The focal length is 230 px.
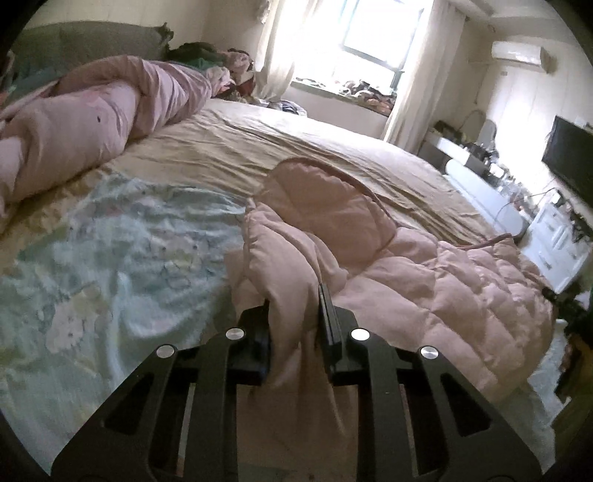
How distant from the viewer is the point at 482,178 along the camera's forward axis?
164.7 cm

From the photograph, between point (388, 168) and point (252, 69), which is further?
point (252, 69)

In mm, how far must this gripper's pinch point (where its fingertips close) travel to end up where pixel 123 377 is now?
195

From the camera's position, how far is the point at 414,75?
1810 millimetres

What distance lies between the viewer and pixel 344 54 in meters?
2.299

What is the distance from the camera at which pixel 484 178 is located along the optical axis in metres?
1.635

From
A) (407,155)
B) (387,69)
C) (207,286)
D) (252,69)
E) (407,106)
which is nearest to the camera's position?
(207,286)

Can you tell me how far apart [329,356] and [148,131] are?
76.6cm

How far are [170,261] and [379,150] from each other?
1178 mm

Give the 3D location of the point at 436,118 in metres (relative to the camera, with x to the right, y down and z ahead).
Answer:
(1.723, -1.473, 2.159)

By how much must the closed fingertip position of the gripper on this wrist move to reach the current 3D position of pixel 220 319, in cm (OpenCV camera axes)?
(-8.1, 5.2, 9.4)

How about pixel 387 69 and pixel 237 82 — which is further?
pixel 387 69

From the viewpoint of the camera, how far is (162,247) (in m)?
0.288

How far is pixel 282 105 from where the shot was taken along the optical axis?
1992mm

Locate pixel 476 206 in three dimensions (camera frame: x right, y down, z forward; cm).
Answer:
(152.1, -25.8, 147.8)

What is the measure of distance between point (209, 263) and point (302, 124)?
1.081m

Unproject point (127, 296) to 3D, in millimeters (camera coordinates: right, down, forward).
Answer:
(-204, 71, 214)

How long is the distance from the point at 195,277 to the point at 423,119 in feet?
9.469

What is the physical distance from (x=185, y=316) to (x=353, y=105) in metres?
2.685

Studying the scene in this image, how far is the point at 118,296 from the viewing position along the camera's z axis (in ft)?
0.679

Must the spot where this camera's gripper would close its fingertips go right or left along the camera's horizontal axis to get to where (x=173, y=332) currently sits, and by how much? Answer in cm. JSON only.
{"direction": "left", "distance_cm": 12.7}

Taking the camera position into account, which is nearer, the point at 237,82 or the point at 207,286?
the point at 207,286

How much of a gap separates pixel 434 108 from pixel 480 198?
4.482 ft

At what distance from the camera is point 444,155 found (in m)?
2.059

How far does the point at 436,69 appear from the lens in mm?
1713

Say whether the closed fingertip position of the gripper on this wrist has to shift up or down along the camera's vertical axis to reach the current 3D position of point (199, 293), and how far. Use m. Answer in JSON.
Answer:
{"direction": "down", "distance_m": 0.033}

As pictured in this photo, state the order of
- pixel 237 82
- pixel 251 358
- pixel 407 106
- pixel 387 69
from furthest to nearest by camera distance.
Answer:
pixel 387 69 > pixel 407 106 > pixel 237 82 > pixel 251 358
